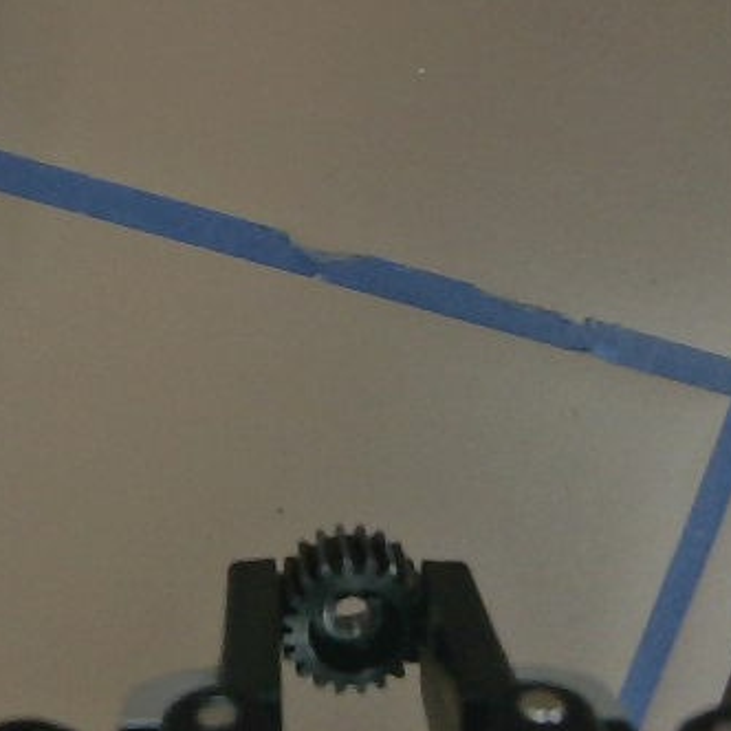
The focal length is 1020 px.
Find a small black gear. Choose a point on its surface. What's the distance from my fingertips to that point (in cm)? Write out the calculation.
Where the fingertips would meet: pixel (348, 626), depth ≈ 16.0 cm
Small black gear: pixel (348, 582), depth ≈ 13.9 cm
Forward = object depth − fingertip depth = 13.9 − 16.0 = -2.1 cm
Right of the fingertips ≈ -0.1 cm
Down from the fingertips ≈ -1.3 cm
Total distance = √(forward² + right² + down²) = √((-2.1)² + (-0.1)² + (-1.3)²) = 2.5 cm
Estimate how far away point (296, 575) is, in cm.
14.3
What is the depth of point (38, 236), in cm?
25.6
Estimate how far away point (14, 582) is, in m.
0.273
